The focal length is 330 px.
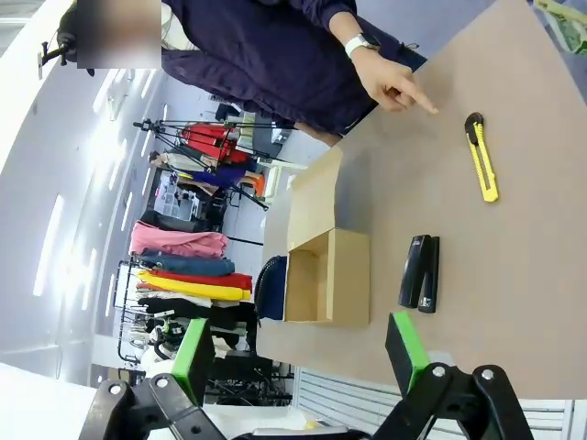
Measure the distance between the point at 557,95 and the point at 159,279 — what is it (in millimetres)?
2178

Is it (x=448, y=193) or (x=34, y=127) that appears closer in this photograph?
(x=448, y=193)

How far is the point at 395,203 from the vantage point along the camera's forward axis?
609 millimetres

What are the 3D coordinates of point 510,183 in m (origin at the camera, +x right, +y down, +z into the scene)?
(0.289, -0.058, 0.378)

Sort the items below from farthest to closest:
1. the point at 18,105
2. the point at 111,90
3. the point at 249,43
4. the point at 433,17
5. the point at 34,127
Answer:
the point at 111,90 → the point at 34,127 → the point at 18,105 → the point at 433,17 → the point at 249,43

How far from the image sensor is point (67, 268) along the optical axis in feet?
11.742

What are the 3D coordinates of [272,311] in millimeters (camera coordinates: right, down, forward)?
(-65, 256, 991)

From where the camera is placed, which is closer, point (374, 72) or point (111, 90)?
point (374, 72)

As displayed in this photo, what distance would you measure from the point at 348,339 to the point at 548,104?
56.9 cm

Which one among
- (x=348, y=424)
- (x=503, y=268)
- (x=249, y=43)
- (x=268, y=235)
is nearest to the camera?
(x=503, y=268)

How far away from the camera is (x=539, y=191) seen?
1.091 feet

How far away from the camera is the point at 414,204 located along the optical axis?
0.561m

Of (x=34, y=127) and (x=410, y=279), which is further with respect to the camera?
(x=34, y=127)

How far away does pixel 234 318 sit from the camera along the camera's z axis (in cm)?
217.1

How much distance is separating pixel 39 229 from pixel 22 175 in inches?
29.64

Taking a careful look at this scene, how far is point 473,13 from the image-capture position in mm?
1231

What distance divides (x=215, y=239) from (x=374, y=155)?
1840mm

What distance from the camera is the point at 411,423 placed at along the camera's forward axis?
0.240ft

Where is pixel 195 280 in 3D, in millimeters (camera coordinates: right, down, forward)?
(-656, 352, 2133)

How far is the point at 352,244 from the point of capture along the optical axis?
648mm

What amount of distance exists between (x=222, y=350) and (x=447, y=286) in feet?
6.242

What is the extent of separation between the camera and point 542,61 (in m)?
0.327

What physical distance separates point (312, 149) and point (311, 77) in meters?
2.542
